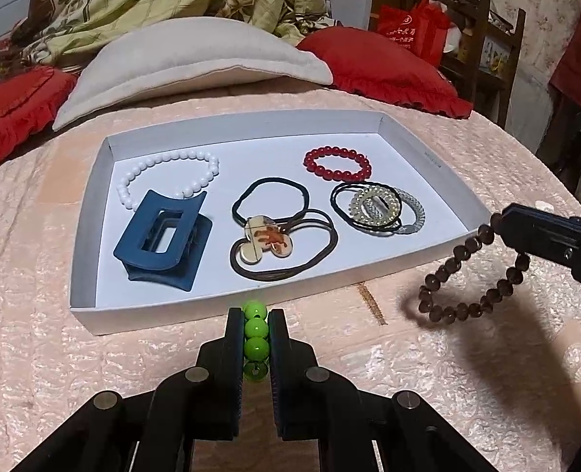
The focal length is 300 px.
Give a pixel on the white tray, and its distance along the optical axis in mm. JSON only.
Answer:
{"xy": [84, 242], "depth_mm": 170}

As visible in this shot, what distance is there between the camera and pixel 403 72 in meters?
0.48

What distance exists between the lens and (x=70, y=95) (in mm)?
308

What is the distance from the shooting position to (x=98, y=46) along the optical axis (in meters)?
0.54

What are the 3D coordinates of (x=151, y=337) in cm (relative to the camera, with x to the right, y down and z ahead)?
(-8.2, 6.0, 15.4)

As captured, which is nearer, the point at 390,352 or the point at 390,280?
the point at 390,352

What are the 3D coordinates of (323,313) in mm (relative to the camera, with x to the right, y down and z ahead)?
(22, 49, 183)

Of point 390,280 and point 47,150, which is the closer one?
point 390,280

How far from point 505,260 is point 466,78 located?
105.8 cm

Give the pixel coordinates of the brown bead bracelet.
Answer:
(469,281)

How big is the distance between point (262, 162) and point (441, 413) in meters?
0.26

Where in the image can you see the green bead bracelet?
(256, 338)

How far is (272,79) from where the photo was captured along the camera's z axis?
45.9 centimetres

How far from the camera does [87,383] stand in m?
0.13

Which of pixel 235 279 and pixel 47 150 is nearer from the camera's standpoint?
pixel 235 279

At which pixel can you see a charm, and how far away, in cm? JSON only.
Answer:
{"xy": [282, 242], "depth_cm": 20.6}

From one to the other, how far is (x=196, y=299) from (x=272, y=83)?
0.42m

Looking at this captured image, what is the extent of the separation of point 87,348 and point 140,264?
6.6 centimetres

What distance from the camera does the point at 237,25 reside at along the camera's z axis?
40.2cm

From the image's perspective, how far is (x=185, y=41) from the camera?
0.35 m

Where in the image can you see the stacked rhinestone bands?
[378, 211]

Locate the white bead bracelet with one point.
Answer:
(166, 171)

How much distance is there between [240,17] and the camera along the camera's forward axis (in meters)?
0.79
